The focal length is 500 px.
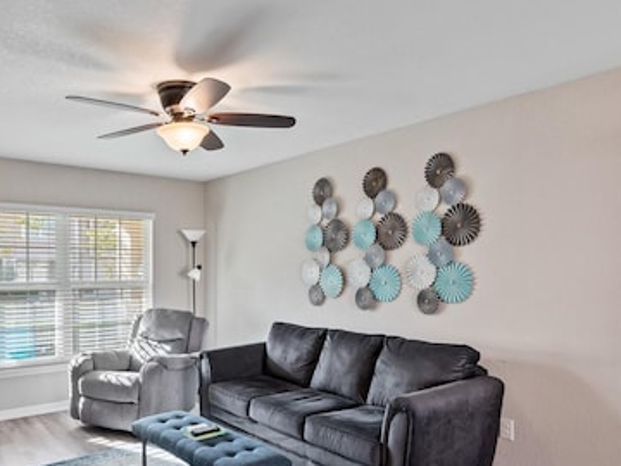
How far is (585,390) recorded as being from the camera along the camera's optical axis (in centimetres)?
290

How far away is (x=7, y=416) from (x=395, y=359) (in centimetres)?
364

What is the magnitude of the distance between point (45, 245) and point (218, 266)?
6.28 ft

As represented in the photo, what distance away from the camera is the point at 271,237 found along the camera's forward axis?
203 inches

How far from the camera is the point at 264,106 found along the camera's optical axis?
3435 millimetres

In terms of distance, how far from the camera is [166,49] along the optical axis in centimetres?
246

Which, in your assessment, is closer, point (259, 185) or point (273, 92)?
point (273, 92)

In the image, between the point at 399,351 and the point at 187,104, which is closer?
the point at 187,104

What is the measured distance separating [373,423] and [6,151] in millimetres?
3888

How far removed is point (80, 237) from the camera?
507 cm

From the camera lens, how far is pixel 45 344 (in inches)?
187

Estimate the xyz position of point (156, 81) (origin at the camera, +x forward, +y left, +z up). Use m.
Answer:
(2.85, 0.88, 0.84)

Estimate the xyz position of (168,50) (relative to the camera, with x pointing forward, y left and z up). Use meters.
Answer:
(2.48, 0.70, 0.88)

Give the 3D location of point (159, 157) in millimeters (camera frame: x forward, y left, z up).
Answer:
(4774, 1462, 704)

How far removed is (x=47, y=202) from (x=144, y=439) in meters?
2.91

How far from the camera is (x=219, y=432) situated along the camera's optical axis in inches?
114

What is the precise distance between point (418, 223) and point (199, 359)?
7.26 ft

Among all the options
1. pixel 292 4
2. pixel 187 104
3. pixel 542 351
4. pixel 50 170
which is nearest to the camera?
pixel 292 4

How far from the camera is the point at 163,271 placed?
5.69 meters

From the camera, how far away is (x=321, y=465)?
9.87 feet

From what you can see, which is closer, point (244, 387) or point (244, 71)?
point (244, 71)

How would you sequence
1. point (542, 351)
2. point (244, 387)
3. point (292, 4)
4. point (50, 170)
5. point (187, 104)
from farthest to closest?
point (50, 170) → point (244, 387) → point (542, 351) → point (187, 104) → point (292, 4)

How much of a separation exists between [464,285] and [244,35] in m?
2.16
